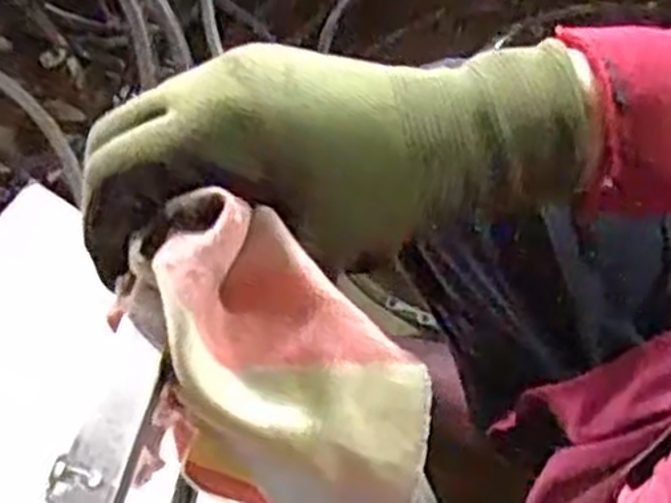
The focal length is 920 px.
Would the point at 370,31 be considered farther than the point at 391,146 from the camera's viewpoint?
Yes

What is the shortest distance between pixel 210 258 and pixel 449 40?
84.4 cm

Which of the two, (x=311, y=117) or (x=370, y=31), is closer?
(x=311, y=117)

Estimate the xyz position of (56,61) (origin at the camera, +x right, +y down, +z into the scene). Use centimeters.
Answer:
(-26.3, -18.2, 91.7)

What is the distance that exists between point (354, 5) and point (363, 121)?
31.13 inches

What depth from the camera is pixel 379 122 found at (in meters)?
0.28

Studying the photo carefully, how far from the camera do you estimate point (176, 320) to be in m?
0.25

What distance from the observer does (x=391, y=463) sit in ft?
0.88

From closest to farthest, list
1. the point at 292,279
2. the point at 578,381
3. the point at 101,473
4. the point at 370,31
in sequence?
1. the point at 101,473
2. the point at 292,279
3. the point at 578,381
4. the point at 370,31

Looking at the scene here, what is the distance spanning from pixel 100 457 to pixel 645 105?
0.612 feet

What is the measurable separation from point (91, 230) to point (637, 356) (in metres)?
0.30

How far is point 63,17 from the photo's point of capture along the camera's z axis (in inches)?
42.30

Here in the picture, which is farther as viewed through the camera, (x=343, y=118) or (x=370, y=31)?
(x=370, y=31)

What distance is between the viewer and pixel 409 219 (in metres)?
0.29

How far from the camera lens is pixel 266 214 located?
0.28m

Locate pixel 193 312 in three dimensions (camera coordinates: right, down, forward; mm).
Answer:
(-37, 16, 252)

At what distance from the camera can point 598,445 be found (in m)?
0.50

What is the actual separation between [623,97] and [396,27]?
0.79 m

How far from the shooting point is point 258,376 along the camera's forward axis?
0.865ft

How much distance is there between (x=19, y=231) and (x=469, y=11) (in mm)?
541

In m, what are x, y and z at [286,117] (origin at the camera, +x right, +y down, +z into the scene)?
(-0.014, -0.039, 0.270)

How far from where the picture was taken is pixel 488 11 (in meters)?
0.99

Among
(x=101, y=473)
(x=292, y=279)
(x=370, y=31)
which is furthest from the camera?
(x=370, y=31)
